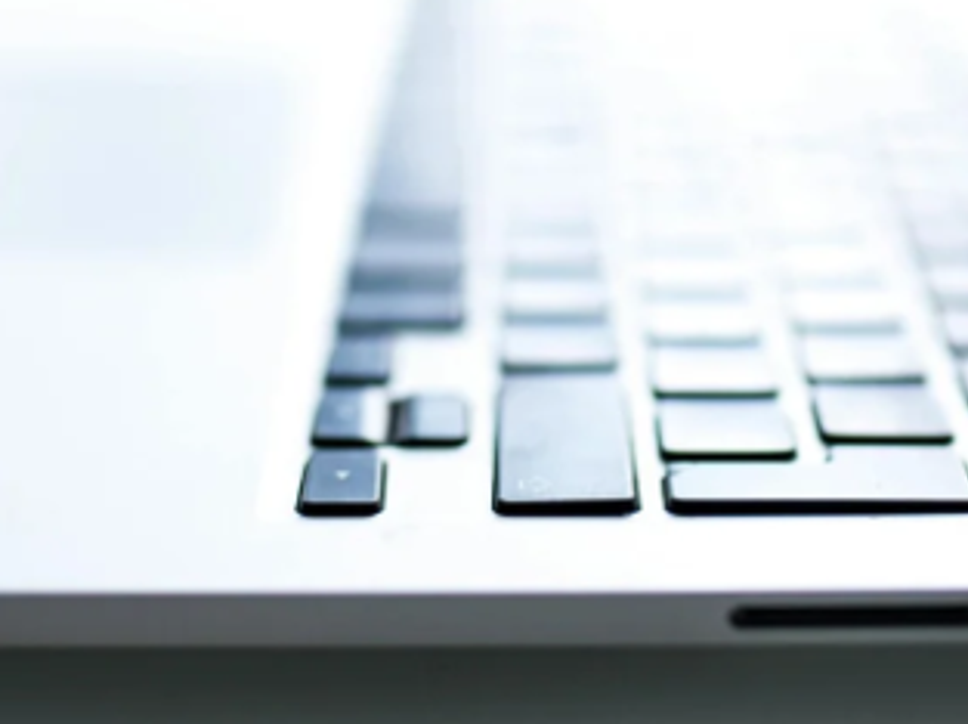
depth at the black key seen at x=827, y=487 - 39.5 centimetres
